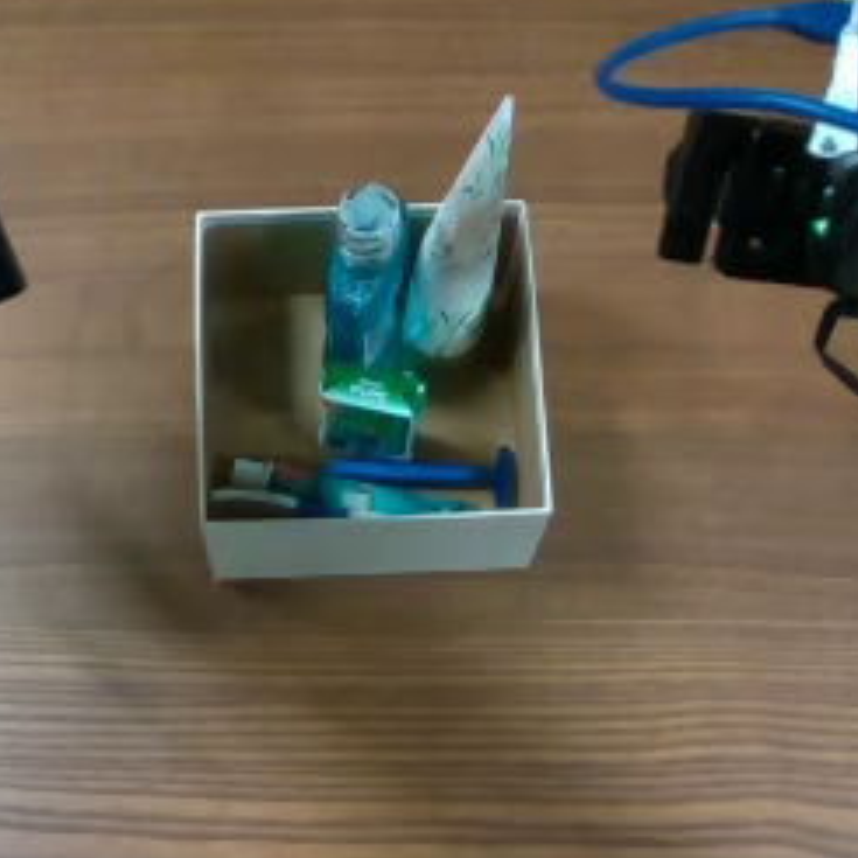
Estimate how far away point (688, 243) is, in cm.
71.8
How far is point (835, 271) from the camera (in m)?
0.650
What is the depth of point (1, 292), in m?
0.648
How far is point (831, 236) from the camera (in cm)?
64.4
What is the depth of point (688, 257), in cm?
72.0
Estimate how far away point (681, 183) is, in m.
0.701
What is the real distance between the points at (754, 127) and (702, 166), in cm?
2.8
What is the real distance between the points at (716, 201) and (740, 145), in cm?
2.6
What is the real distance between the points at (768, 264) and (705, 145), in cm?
5.9
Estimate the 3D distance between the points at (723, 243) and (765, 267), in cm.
2.1
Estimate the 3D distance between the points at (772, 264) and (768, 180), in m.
0.037
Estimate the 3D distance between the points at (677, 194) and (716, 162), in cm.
2.1
